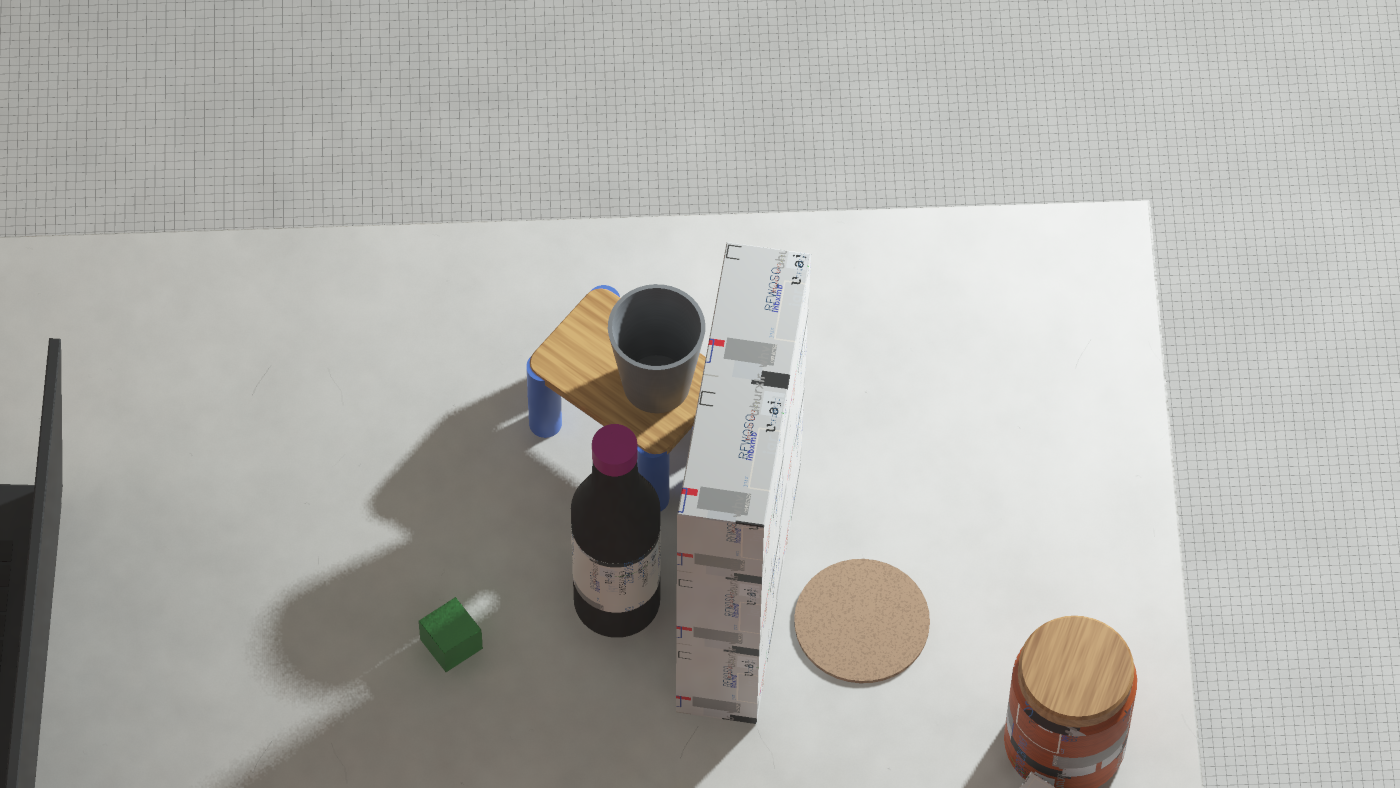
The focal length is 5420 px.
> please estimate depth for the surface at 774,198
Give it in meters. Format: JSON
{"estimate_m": 4.72}
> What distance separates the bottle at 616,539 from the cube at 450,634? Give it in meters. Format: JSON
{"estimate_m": 0.16}
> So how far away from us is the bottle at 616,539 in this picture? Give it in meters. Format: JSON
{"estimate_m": 3.60}
